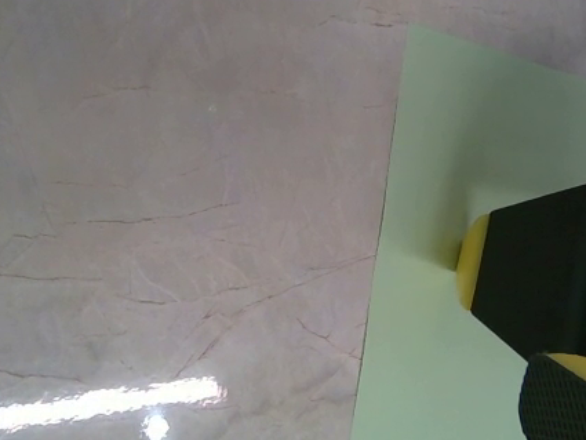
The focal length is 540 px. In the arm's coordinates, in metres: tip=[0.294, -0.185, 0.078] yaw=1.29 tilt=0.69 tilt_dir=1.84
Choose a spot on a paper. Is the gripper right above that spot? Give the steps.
Paper: pixel (498, 130)
Where the gripper would land: (120, 292)
Error right in the picture ≈ 0.165 m
Error up in the picture ≈ 0.039 m
Picture right, in the arm's axes = (cos(yaw), sin(yaw)) = (cos(1.29), sin(1.29)) = (0.277, 0.961)
Picture up, in the arm's axes = (-sin(yaw), cos(yaw)) = (-0.961, 0.277)
Move = error right * picture right + error up * picture up = 0.165 * (0.277, 0.961) + 0.039 * (-0.961, 0.277) = (0.008, 0.169) m
Target = tip + move = (0.294, -0.185) + (0.008, 0.169) = (0.302, -0.016) m
Distance to move = sqrt(0.008^2 + 0.169^2) = 0.169 m
Lined up (within 0.02 m)? 0.169 >= 0.02, so no
